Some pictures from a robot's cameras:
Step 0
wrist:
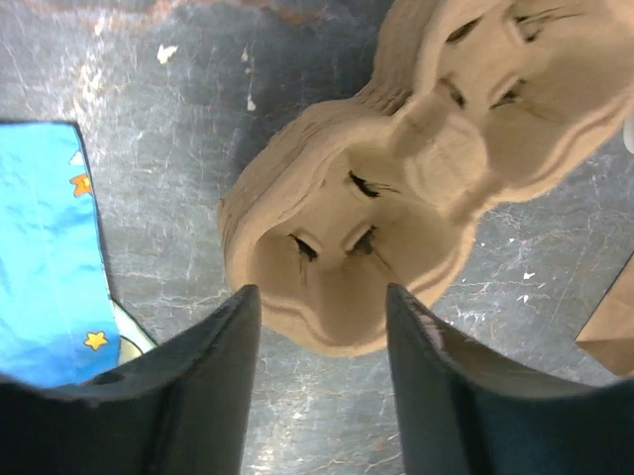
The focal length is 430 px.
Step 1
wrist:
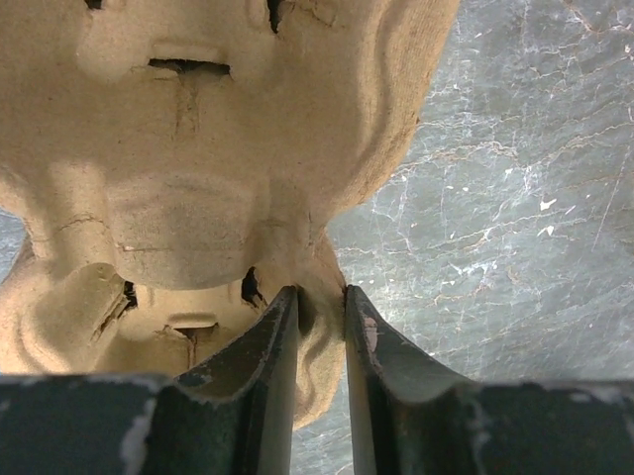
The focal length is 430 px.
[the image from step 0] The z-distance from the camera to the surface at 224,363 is 3.9 in.
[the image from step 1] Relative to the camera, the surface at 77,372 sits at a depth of 5.1 in.
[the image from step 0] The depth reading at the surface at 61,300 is 9.7 in.
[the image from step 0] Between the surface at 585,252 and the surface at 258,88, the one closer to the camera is the surface at 258,88.
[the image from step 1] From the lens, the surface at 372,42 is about 4.0 in away.
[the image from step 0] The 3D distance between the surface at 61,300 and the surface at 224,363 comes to 7.6 in.
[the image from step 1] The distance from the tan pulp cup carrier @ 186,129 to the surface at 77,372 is 3.2 in.
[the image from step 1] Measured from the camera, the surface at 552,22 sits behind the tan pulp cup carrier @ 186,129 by 2.7 in.
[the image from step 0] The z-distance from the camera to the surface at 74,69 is 8.0 in.
